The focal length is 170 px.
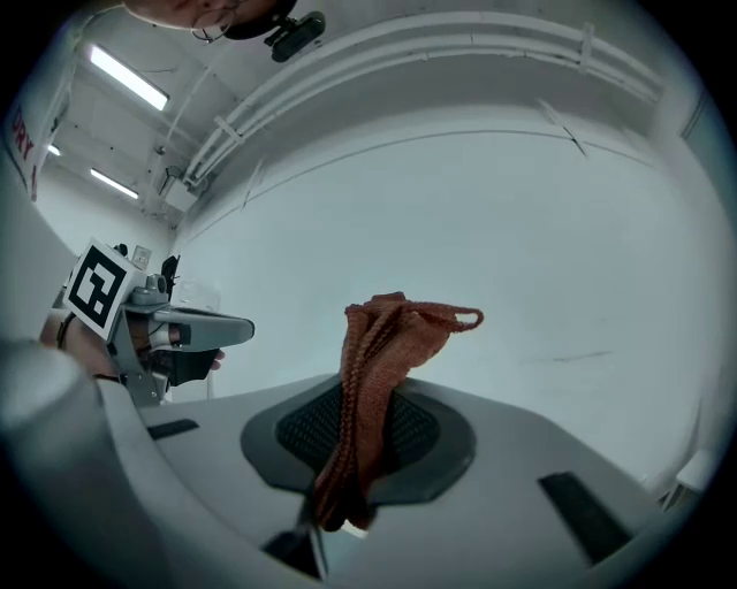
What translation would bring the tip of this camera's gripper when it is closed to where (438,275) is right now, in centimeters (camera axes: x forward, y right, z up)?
(47.2, 25.4, 10.2)

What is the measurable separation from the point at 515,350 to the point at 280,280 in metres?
1.04

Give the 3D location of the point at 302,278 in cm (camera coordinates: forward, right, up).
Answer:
(80.7, -31.2, 5.1)

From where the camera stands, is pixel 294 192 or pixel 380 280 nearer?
pixel 380 280

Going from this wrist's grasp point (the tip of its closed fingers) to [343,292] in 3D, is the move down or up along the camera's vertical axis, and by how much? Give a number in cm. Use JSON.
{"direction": "up", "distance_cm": 4.0}

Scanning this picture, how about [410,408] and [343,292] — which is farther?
[343,292]

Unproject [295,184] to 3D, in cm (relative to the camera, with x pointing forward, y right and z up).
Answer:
(108.9, -51.6, 75.5)

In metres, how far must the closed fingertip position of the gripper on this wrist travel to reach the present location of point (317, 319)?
0.65

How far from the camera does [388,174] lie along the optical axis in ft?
2.59

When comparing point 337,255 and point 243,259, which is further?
point 243,259

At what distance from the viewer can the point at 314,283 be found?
0.77 meters

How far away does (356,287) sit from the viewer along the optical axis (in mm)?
687

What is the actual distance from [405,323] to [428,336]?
0.044 feet

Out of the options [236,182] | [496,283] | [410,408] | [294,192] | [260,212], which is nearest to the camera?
[410,408]

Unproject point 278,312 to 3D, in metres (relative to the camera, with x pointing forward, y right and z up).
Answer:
(0.814, -0.447, -0.115)

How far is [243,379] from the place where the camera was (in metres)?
0.80

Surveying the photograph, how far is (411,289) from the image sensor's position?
23.72 inches

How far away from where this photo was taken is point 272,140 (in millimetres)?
1720

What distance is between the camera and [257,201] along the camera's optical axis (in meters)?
1.26

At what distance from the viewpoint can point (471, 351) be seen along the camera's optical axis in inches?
18.74

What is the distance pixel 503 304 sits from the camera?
1.548 feet

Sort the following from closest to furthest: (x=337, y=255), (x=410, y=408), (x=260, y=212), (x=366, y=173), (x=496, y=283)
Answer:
(x=410, y=408) < (x=496, y=283) < (x=337, y=255) < (x=366, y=173) < (x=260, y=212)

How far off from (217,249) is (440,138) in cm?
203.2

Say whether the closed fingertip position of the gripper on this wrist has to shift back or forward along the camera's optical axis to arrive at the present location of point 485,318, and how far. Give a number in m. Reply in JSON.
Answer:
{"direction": "forward", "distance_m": 0.379}

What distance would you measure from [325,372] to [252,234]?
1125mm

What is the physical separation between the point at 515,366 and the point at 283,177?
179.7cm

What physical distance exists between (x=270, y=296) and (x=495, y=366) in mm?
1033
